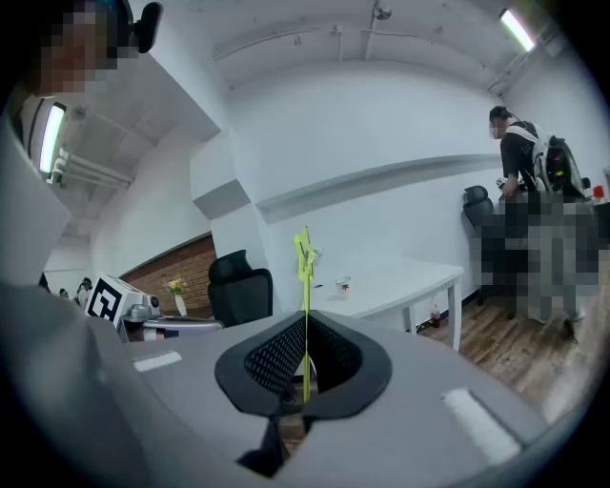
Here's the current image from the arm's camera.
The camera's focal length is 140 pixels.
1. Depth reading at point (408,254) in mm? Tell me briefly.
The camera is 1049mm from point (408,254).
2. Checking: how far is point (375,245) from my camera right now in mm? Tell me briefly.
Depth: 1083mm.
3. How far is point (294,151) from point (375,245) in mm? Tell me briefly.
Roughly 974mm.
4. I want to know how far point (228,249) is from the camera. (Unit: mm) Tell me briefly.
Roughly 1013mm from the viewpoint.
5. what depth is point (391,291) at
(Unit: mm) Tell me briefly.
About 584mm.
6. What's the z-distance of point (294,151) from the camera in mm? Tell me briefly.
The camera is 1009mm from point (294,151).
